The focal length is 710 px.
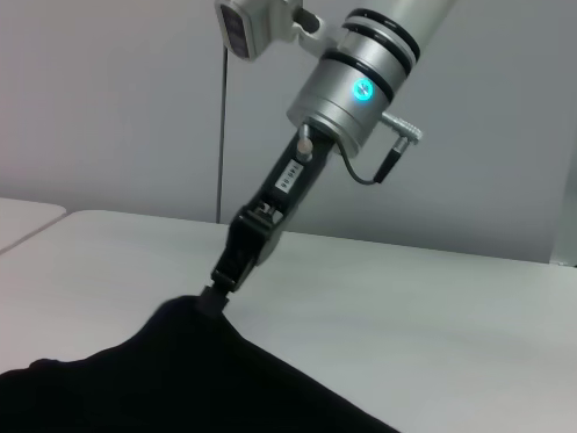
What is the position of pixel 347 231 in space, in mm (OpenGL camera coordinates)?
(69, -18, -817)

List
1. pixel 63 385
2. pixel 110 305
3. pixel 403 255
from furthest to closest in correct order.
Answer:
pixel 403 255 > pixel 110 305 > pixel 63 385

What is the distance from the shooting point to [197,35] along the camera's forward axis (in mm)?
774

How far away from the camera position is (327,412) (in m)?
0.439

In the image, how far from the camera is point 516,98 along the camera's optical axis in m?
0.750

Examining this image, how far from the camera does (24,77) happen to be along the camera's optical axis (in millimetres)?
809

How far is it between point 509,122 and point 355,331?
33.0 cm

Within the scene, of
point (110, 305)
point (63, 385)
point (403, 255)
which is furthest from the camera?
point (403, 255)

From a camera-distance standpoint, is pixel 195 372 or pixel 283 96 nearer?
pixel 195 372

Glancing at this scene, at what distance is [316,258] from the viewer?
721 millimetres

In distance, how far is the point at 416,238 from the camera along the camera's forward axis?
0.809 m

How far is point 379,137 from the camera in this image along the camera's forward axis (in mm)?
782

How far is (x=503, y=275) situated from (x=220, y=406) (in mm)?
376

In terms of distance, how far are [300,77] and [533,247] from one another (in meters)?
0.322

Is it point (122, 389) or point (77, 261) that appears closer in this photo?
point (122, 389)

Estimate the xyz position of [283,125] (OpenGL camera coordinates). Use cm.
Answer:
(-0.5, 10.2, -79.3)

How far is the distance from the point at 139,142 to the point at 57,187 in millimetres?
119

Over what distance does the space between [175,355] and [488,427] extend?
210 mm

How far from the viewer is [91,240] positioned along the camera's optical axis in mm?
725

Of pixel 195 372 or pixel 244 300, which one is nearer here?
pixel 195 372

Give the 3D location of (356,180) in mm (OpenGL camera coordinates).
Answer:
(75, 39, -774)

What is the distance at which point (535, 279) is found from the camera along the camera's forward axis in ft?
2.313

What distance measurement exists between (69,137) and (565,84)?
55.0cm
